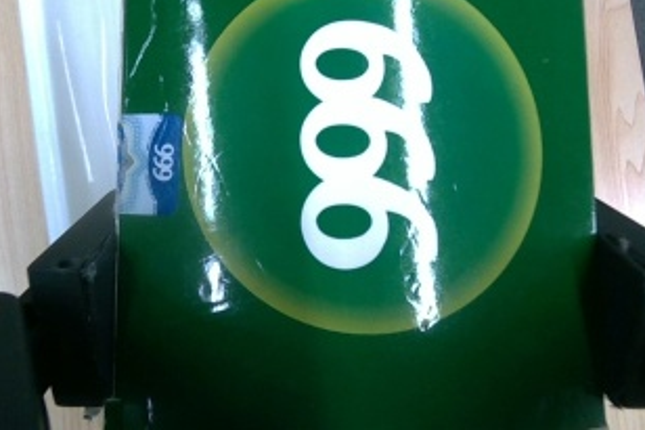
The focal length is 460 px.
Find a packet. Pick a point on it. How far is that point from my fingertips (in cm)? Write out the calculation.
Where the fingertips would meet: pixel (340, 204), depth ≈ 11.2 cm
Packet: pixel (357, 173), depth ≈ 7.3 cm
Ahead = object depth − fingertip depth = 7.3 − 11.2 = -3.9 cm
Right of the fingertips ≈ 0.0 cm
Down from the fingertips ≈ -0.7 cm
Straight-line distance = √(ahead² + right² + down²) = √((-3.9)² + 0.0² + (-0.7)²) = 4.0 cm
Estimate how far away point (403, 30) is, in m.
0.07
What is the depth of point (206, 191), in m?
0.07
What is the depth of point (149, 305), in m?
0.07
